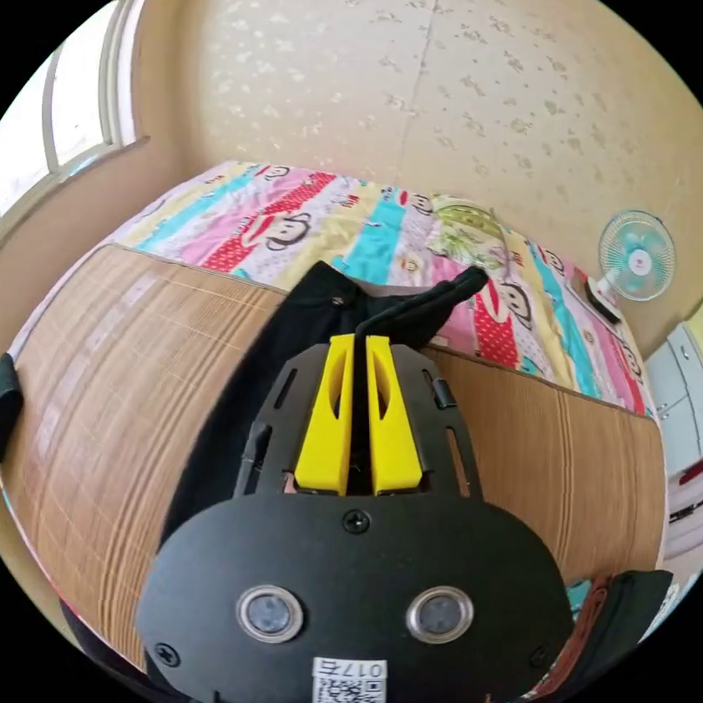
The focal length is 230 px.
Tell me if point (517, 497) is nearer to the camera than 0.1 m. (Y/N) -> N
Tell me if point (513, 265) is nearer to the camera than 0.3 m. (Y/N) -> N
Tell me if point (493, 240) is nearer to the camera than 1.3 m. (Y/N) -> Y
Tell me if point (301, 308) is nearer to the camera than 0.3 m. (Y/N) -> N
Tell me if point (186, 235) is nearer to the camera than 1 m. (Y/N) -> Y
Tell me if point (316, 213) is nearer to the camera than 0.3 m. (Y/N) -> N
